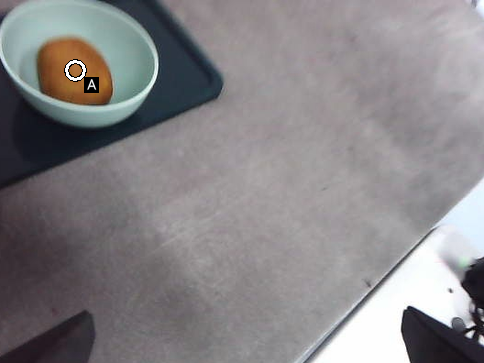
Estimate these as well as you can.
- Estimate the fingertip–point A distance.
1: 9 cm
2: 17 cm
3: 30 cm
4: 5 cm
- 3
